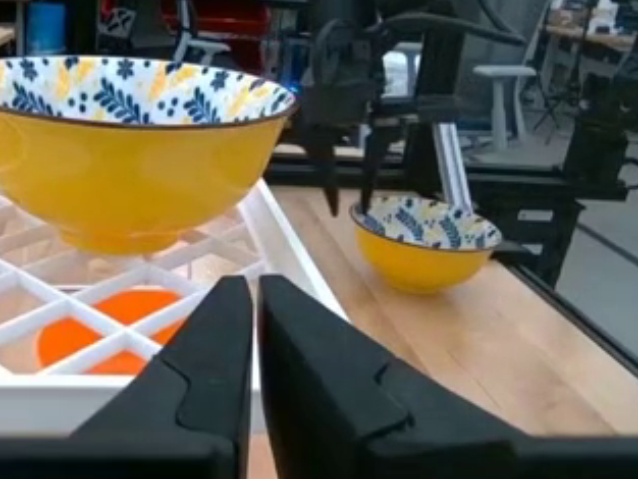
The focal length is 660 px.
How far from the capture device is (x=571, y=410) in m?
0.453

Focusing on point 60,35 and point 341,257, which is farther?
point 60,35

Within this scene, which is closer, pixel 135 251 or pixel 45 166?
pixel 45 166

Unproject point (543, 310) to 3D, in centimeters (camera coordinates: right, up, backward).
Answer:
(17.8, -5.7, -58.3)

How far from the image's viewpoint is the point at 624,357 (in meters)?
0.521

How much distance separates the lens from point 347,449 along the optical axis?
2.64 inches

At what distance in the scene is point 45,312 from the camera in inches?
7.10

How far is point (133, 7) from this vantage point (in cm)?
65.6

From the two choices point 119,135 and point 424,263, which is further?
point 424,263

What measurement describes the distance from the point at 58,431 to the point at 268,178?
0.653 metres

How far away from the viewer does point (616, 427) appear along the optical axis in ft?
1.459

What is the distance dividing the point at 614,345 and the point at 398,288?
0.521 feet

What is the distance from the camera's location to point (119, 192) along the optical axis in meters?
0.186

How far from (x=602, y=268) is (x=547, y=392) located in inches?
106.00

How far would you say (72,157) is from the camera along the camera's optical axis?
177mm

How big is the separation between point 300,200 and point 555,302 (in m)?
0.282

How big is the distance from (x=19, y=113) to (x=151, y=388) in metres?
0.137

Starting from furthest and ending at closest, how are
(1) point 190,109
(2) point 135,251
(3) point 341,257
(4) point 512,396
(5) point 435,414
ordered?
(3) point 341,257 → (4) point 512,396 → (1) point 190,109 → (2) point 135,251 → (5) point 435,414

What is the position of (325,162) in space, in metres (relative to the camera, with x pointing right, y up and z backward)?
(0.003, 0.067, -0.573)

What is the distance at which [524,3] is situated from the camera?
303.3 centimetres

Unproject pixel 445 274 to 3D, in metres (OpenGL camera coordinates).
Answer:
(0.094, -0.026, -0.539)

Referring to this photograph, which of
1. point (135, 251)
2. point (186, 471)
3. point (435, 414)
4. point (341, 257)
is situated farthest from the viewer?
point (341, 257)
